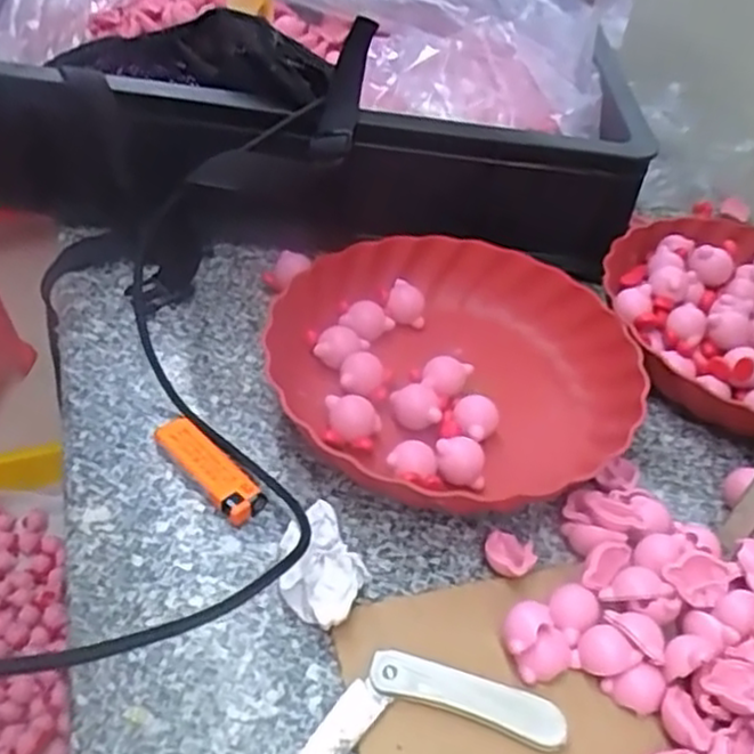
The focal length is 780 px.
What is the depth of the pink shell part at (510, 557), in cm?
44.3
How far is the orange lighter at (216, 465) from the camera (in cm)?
46.0
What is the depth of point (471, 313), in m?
0.51
